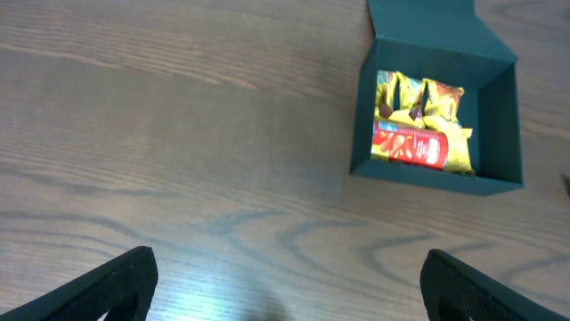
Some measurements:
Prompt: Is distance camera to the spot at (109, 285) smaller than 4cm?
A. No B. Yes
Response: A

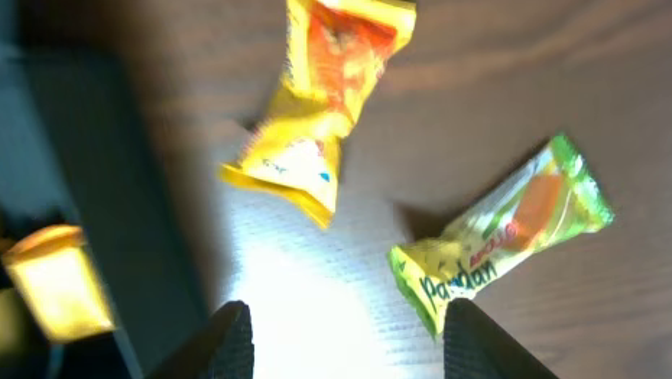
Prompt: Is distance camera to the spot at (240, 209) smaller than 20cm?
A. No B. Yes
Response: A

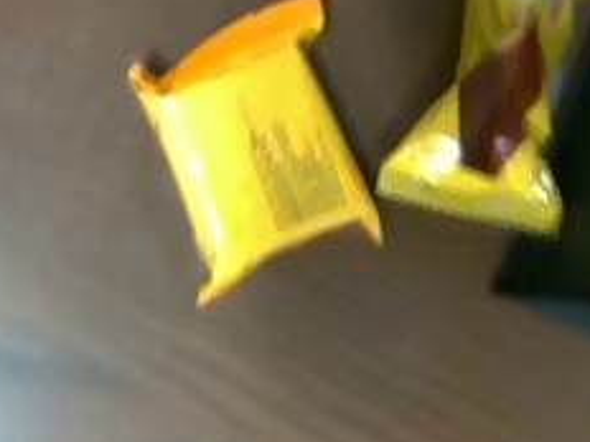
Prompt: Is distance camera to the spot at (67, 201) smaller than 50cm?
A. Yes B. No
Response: A

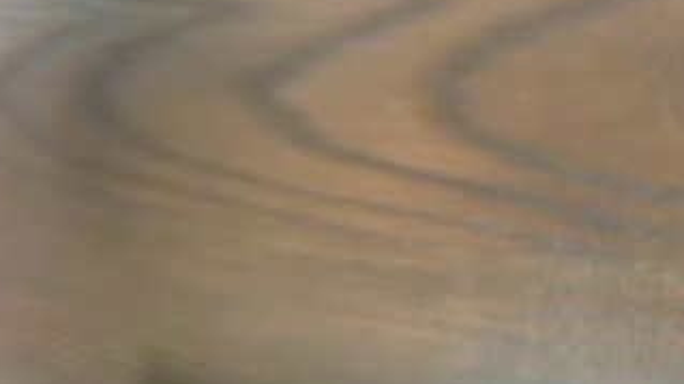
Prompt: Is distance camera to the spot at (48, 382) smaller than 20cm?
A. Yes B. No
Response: B

